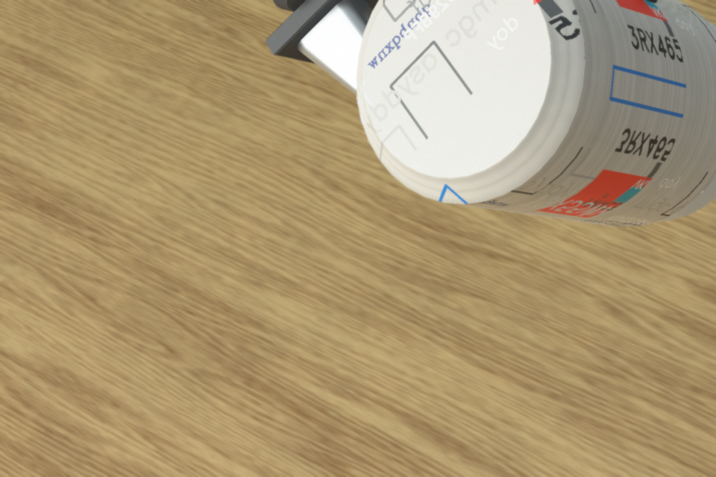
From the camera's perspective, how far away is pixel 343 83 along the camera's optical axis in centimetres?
62.9

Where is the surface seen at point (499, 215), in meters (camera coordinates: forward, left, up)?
(1.745, -0.111, 0.018)

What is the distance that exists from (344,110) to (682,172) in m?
1.288

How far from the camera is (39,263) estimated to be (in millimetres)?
1900

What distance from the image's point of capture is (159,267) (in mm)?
1846

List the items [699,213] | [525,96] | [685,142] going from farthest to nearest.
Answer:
1. [699,213]
2. [685,142]
3. [525,96]

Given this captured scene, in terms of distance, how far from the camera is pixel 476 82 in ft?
1.782

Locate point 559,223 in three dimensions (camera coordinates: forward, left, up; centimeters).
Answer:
(171.7, -15.6, 1.1)

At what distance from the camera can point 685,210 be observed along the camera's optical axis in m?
0.626

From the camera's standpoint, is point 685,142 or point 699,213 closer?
point 685,142

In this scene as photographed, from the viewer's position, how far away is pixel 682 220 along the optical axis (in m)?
1.675

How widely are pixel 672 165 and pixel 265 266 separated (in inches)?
48.38

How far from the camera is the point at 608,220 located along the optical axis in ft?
1.981

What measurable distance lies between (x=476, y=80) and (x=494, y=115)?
1.0 cm

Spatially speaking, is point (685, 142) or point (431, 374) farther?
point (431, 374)

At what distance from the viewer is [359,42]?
625 mm

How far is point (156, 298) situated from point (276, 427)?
187 millimetres

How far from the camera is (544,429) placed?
1.611 metres

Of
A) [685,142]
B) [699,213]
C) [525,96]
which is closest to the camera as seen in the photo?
[525,96]

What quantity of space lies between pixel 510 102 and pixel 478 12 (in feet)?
0.081

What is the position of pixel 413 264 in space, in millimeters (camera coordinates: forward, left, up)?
(1747, -44, -20)

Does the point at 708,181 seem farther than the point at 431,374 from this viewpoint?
No

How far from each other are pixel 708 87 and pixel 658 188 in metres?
0.030
